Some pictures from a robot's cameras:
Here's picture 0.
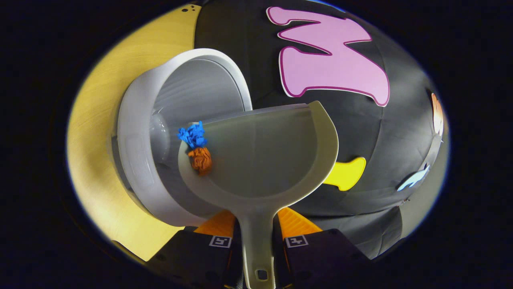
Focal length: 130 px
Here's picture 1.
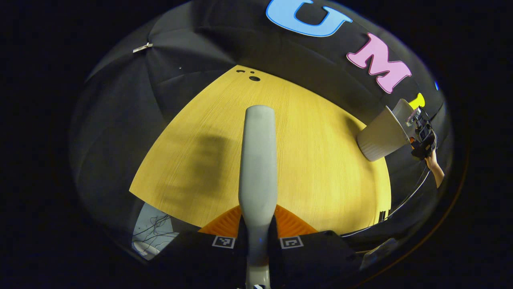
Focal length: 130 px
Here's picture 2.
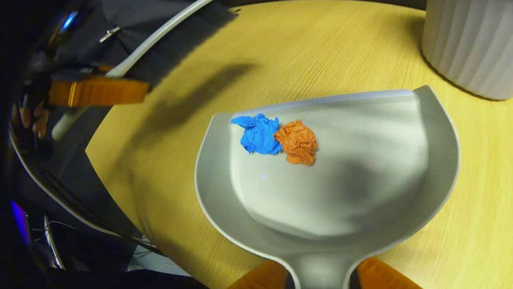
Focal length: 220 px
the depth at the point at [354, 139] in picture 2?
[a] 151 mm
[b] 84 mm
a
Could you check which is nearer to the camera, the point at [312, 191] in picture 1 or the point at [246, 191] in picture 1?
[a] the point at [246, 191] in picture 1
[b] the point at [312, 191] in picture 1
a
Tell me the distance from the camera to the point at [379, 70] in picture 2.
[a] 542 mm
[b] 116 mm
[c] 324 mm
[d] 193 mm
d
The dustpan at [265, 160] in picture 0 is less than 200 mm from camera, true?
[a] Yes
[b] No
a
